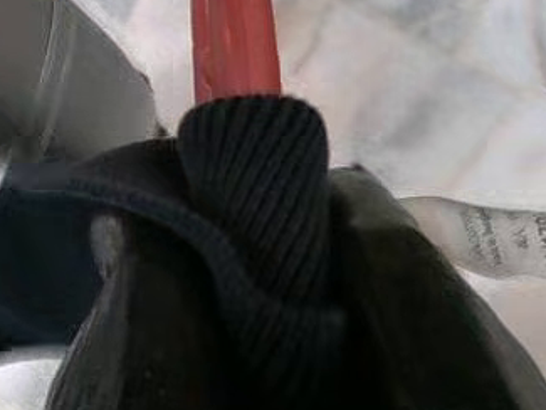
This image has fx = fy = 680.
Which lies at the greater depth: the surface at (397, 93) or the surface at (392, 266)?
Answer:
The surface at (397, 93)
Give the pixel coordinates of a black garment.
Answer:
(259, 175)
